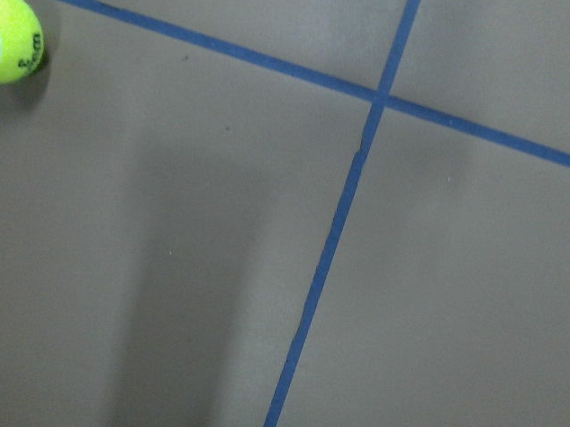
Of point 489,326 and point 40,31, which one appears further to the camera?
point 489,326

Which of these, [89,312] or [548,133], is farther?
[89,312]

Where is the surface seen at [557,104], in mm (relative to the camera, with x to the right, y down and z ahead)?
(217, -87, 328)

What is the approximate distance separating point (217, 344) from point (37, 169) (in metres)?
0.21

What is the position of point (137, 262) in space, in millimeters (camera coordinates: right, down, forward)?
(-123, 40, 347)

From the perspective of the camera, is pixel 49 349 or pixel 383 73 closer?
pixel 383 73

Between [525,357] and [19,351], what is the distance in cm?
42.3

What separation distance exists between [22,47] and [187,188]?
0.15 m

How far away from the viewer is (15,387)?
0.36 metres

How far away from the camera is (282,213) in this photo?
1.118ft

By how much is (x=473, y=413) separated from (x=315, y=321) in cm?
15.1

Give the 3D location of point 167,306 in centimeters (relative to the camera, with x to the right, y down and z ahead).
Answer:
(-9.8, 7.8, 34.8)

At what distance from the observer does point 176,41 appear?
1.105ft

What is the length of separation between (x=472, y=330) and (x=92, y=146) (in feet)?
1.14

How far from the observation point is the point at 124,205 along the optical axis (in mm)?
345

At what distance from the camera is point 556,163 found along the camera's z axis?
13.01 inches

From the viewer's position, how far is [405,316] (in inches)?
13.43

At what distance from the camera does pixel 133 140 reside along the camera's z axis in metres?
0.34

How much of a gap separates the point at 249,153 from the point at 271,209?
5.0cm

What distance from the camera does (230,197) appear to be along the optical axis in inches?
13.45

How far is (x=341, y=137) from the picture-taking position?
0.34 m
